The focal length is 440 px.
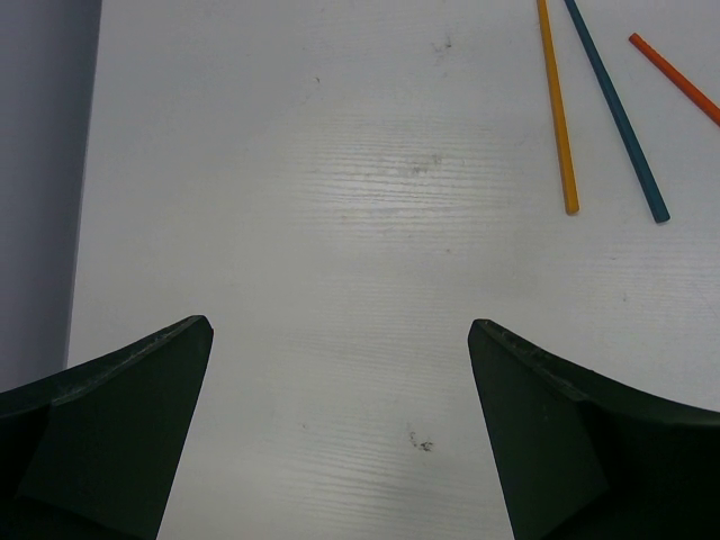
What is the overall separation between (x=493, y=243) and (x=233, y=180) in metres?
0.192

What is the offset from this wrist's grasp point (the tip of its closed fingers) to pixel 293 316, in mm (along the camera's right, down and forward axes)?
(-38, 11, 161)

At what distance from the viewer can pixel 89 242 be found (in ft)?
1.143

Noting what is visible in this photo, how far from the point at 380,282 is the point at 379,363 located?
0.055 meters

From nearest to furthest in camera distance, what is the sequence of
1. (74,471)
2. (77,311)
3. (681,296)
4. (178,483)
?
(74,471) < (681,296) < (178,483) < (77,311)

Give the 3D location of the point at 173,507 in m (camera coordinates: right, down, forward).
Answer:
(-0.133, 0.169, 0.319)

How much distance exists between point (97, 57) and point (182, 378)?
14.01 inches

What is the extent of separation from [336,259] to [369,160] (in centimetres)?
7.3

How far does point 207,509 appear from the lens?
0.314 metres

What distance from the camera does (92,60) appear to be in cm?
36.8

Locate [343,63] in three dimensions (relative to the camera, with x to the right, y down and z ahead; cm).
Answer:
(-0.8, -15.5, 31.7)

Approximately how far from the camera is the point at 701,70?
10.66 inches

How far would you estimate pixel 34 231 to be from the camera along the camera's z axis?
363mm

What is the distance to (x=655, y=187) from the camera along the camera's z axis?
10.60 inches

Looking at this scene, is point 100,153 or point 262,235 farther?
point 100,153

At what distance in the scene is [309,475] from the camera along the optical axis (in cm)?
30.0

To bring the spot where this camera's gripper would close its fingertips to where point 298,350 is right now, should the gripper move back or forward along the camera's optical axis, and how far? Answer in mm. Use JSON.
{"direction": "forward", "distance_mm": 159}

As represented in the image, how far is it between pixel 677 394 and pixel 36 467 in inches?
12.31

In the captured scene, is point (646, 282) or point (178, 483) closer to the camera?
point (646, 282)

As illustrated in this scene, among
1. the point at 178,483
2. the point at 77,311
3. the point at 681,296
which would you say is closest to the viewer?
the point at 681,296

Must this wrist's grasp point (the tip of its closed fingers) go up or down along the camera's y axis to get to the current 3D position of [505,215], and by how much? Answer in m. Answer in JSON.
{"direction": "up", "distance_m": 0.057}

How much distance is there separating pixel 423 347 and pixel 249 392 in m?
0.128

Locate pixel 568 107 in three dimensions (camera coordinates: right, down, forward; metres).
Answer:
(0.139, -0.111, 0.284)

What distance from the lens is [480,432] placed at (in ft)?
0.922

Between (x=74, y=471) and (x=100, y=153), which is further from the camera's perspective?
(x=100, y=153)

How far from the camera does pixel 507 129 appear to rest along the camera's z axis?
0.955 feet

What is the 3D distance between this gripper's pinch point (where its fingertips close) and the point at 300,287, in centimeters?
16.5
